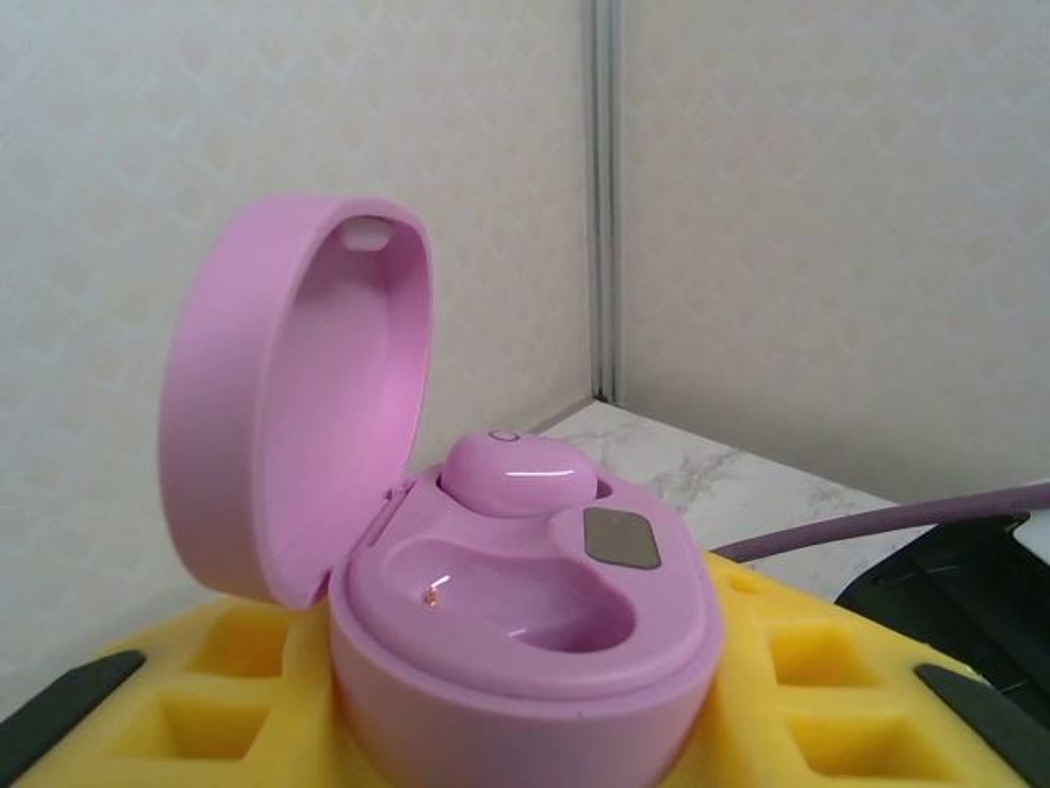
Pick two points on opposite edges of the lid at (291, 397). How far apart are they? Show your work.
Actual size ≈ 3.6 cm
Opposite edges: (251, 597), (331, 199)
Size in the image = √((331 - 251)² + (597 - 199)²) = 406 px
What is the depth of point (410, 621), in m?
0.056
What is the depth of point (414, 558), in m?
0.069
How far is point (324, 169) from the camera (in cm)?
59.1
